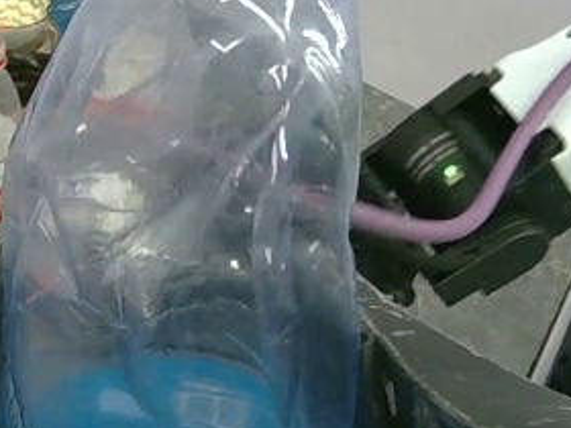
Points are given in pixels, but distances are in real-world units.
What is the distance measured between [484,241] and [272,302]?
27.7cm

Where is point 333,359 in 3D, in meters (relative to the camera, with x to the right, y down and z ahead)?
(0.006, 0.019, 0.106)

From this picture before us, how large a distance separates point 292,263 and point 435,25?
2.666 ft

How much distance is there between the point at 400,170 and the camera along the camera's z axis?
0.38 metres

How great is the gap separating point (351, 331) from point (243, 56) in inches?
1.54

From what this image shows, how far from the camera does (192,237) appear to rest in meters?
0.10

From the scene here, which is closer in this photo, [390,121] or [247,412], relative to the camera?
[247,412]

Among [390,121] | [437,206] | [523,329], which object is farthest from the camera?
[390,121]

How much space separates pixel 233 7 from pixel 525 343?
61.8 centimetres

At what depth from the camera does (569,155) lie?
357 mm

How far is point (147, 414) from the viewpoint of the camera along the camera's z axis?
0.10 metres

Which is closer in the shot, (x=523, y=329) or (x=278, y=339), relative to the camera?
(x=278, y=339)

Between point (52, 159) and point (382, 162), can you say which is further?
point (382, 162)

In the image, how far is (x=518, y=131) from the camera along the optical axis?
0.36m

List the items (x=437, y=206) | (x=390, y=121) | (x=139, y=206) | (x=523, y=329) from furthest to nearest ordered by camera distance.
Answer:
(x=390, y=121) → (x=523, y=329) → (x=437, y=206) → (x=139, y=206)

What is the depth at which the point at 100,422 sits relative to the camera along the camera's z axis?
10.3cm

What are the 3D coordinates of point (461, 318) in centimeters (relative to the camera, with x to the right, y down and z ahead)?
(13.8, 8.3, 66.9)

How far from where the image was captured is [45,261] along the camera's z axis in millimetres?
100

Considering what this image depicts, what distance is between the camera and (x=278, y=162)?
0.319 feet

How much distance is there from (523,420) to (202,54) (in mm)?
52

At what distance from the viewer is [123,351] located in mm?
100

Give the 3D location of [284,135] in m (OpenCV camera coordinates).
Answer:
(0.000, -0.010, 0.097)
